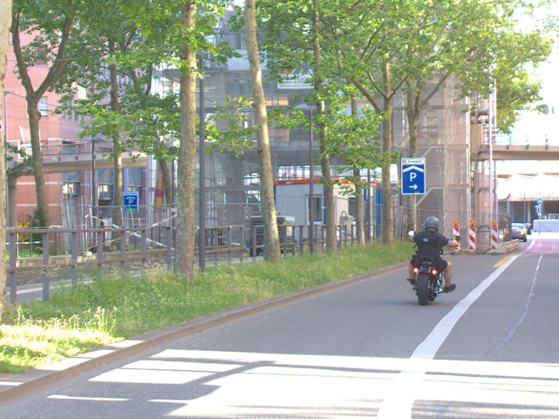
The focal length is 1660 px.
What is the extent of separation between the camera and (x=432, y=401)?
14.2 metres

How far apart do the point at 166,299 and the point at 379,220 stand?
144 feet

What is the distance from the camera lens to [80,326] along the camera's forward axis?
66.4 ft

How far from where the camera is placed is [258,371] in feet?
55.1

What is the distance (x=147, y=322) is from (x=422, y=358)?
3930mm

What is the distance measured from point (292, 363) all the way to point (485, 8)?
46.8 m

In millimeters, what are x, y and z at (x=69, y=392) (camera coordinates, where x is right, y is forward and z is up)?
(-1835, 14487, -1588)

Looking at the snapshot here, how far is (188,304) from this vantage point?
24000 mm

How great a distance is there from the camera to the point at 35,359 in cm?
1606

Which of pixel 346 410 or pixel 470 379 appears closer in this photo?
pixel 346 410

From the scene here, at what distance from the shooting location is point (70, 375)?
15.1m

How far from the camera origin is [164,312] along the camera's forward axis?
75.9 feet

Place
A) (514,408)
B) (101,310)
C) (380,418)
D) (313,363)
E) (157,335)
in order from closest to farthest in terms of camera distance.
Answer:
1. (380,418)
2. (514,408)
3. (313,363)
4. (157,335)
5. (101,310)

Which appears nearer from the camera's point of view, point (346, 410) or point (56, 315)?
point (346, 410)

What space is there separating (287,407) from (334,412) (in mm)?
493

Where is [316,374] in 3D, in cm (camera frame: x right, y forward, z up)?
(37, 1659, -163)

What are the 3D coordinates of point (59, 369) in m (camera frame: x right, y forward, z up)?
(-2.07, 15.64, -1.50)

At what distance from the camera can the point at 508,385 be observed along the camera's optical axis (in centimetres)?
1567

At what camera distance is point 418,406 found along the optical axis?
13.7m

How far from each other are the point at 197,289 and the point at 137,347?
9.96 meters

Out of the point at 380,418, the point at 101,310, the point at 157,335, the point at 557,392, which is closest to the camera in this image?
the point at 380,418

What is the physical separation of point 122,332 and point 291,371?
10.1ft

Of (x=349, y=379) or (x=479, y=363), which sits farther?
(x=479, y=363)
